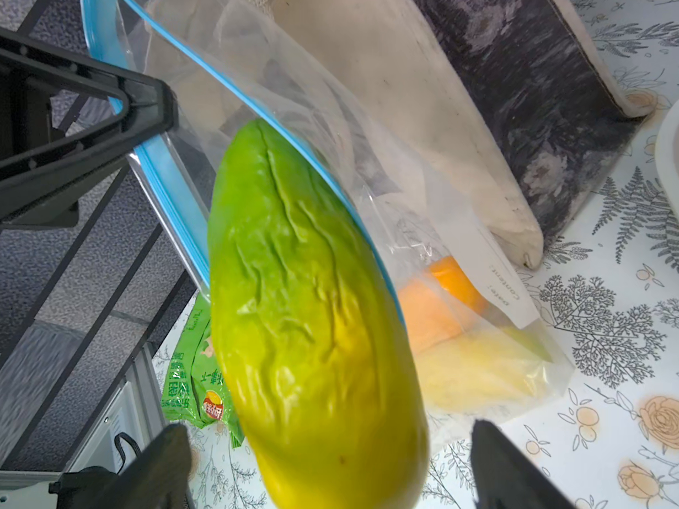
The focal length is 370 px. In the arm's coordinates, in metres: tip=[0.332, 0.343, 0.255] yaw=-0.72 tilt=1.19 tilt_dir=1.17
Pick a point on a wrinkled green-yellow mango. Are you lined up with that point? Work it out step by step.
Wrinkled green-yellow mango: at (304, 299)
Going straight down, the gripper lands at: (326, 442)
Gap right in the image ~ 0.007 m, ignoring height (the point only appears left of the landing spot because of the viewpoint)
Gap up in the image ~ 0.028 m
Image right, in the arm's axes = (cos(yaw), sin(yaw)) = (cos(-0.72), sin(-0.72)) = (0.752, -0.659)
Image up, in the arm's axes = (-sin(yaw), cos(yaw)) = (0.659, 0.752)
Move = gap right * image right + gap up * image up = 0.007 * (0.752, -0.659) + 0.028 * (0.659, 0.752) = (0.024, 0.016) m
Goal = tip + move = (0.332, 0.343) + (0.024, 0.016) = (0.356, 0.359) m
Length of the move = sqrt(0.024**2 + 0.016**2) = 0.029 m
Lined up (within 0.02 m)? 0.029 >= 0.02, so no
